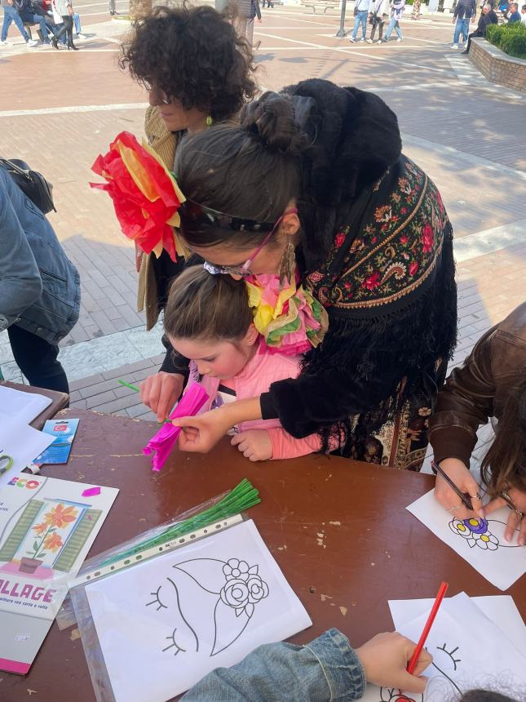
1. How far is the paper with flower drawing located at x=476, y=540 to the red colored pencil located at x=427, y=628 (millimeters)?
269 mm
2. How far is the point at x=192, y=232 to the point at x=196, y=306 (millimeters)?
235 mm
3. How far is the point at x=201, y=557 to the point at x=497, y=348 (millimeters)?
710 mm
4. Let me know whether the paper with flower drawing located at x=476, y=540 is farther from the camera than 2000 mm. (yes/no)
No
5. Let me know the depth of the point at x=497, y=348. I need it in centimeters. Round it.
143 cm
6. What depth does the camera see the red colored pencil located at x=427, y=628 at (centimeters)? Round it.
107 cm
